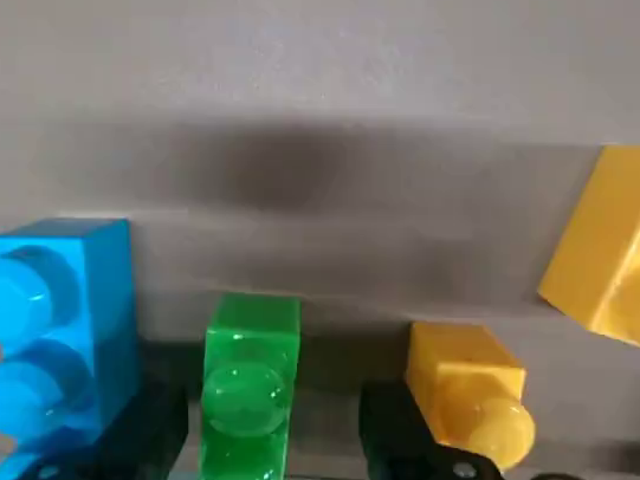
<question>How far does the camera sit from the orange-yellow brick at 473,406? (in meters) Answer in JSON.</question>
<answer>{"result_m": 0.141}</answer>
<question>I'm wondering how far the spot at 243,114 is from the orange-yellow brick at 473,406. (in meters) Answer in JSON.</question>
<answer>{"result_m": 0.127}</answer>
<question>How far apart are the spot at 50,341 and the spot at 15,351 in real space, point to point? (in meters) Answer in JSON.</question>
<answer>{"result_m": 0.011}</answer>
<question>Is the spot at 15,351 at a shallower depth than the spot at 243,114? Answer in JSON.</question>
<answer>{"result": true}</answer>
